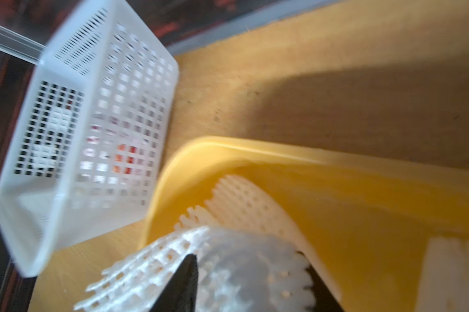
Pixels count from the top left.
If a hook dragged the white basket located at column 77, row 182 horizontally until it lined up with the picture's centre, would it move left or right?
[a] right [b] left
[a] right
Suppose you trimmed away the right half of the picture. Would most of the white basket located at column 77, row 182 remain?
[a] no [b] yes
[b] yes
